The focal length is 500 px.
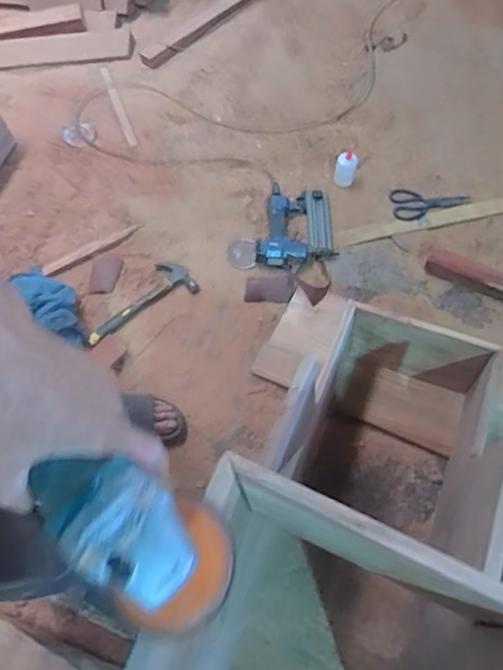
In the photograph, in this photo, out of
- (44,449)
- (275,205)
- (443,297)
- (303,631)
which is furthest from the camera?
(275,205)

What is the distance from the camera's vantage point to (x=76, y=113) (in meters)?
1.65

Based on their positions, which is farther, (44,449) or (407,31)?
(407,31)

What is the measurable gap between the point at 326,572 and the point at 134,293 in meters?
0.80

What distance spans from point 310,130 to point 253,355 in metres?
0.75

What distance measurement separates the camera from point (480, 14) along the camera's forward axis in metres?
1.80

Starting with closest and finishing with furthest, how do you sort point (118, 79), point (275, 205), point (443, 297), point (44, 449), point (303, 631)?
point (44, 449) → point (303, 631) → point (443, 297) → point (275, 205) → point (118, 79)

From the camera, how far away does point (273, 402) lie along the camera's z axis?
44.92 inches

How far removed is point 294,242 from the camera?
132.8 cm

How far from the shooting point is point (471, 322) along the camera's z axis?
1189 millimetres

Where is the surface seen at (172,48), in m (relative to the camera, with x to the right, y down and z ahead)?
(-0.277, -1.007, 1.748)

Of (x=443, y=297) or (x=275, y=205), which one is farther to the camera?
(x=275, y=205)

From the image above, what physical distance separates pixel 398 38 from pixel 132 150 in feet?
3.28

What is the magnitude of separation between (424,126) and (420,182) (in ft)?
0.73

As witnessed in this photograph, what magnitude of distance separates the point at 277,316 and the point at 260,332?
0.06 m

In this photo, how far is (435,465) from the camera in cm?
102.7

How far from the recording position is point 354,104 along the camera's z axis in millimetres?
1575

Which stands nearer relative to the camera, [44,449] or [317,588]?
[44,449]

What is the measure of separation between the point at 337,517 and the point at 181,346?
33.78 inches

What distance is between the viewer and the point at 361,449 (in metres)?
1.07

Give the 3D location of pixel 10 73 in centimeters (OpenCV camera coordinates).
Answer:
(-84.2, -91.3, 174.1)

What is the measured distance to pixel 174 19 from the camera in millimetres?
1850

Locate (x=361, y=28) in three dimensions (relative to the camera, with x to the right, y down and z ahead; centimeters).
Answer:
(38.9, -108.8, 176.9)
